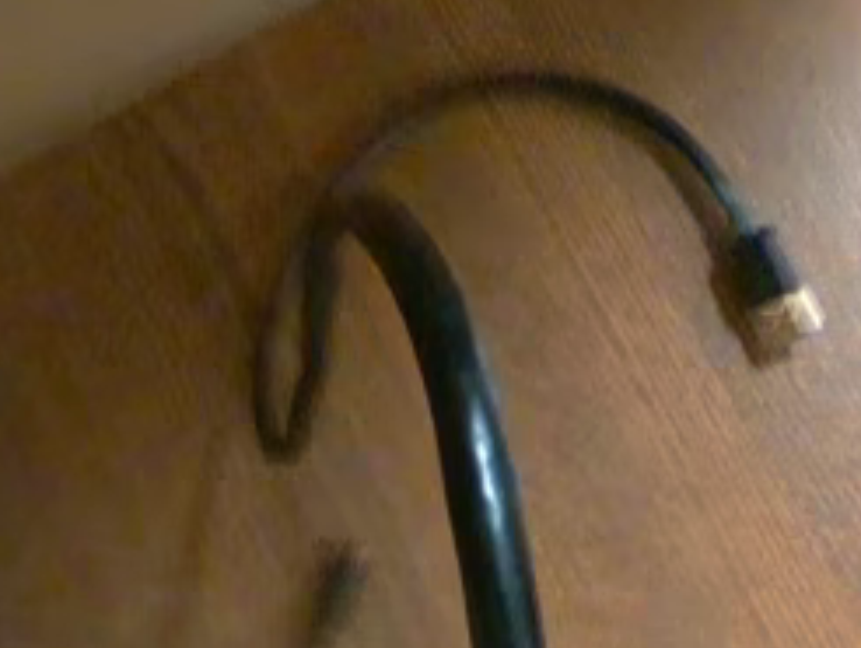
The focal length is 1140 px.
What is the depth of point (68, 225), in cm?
36.5
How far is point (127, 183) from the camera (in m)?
0.36
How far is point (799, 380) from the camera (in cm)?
32.3
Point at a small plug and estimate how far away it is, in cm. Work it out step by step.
Position in the image: (782, 313)
Endpoints: (750, 234), (790, 346)
Apparent span = √((790 - 750)² + (346 - 234)²) = 119 px
Physical span ≈ 3.4 cm
Distance = focal length × physical span / apparent span = 1140 × 3.4 / 119 = 32.6 cm
